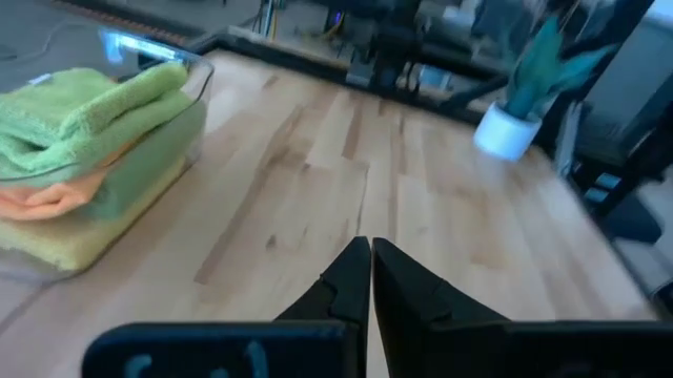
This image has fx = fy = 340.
Q1. For this image, is the surface at (208,266) less than 50 centimetres away from the camera?
A1. yes

Q2. Which has more distance from the camera: the surface at (315,102) or the surface at (213,148)?
A2. the surface at (315,102)

Q3. how far apart the surface at (213,148) and the surface at (208,266)
In cm, please.
A3. 15.2 centimetres

Q4. Along the viewing direction, how far away is the surface at (11,263)? In cm, please.
A4. 23.0 centimetres

Q5. Could you check if the surface at (53,248) is closer to the camera than 10 centimetres?
A5. no

Q6. The surface at (76,320) further away than the surface at (302,270)?
A6. no

